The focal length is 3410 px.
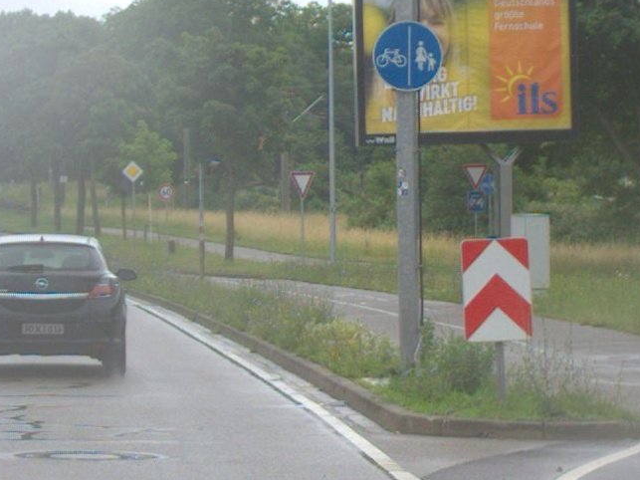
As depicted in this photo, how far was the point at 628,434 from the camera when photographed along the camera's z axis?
24958 millimetres

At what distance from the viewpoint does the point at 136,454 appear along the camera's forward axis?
2242 centimetres

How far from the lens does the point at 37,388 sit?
30.7 metres

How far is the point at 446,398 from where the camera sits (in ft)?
84.6

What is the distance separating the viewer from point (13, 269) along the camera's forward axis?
33.1 metres

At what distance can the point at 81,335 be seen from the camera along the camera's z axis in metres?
33.0

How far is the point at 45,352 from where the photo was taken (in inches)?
1302

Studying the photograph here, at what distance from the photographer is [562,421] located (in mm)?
24660

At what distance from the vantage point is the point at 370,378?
30950 millimetres
